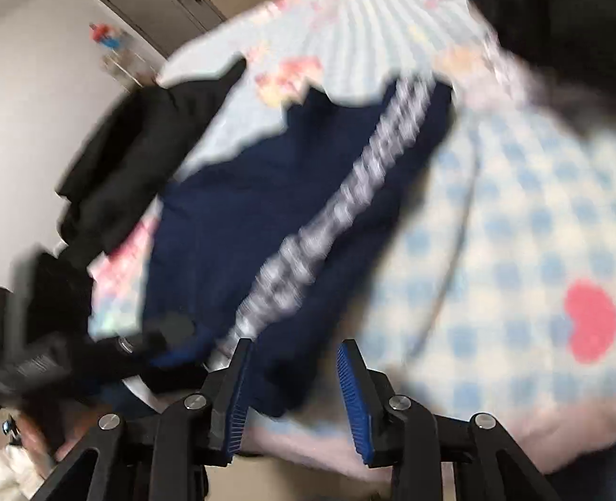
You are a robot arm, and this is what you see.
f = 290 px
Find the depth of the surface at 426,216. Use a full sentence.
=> From the viewpoint of this photo, the surface at 426,216 is 154 millimetres away.
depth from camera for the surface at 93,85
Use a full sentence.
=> The image puts the surface at 93,85 at a depth of 1634 millimetres.
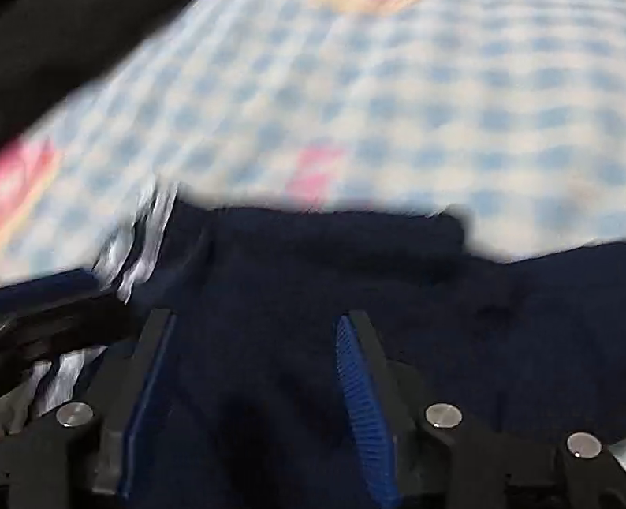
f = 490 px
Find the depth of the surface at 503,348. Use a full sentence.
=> From the viewpoint of this photo, the surface at 503,348 is 141 millimetres away.
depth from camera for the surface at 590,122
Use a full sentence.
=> The image puts the surface at 590,122 at a depth of 195 millimetres.
